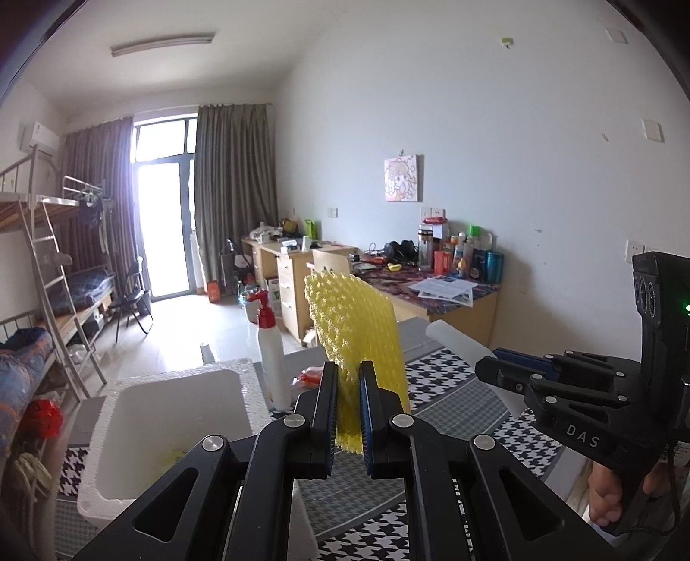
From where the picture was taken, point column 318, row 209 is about 256 centimeters away.
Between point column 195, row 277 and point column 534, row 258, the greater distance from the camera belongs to point column 195, row 277.
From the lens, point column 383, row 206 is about 176 centimeters away.
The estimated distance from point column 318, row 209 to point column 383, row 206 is 100 centimeters.
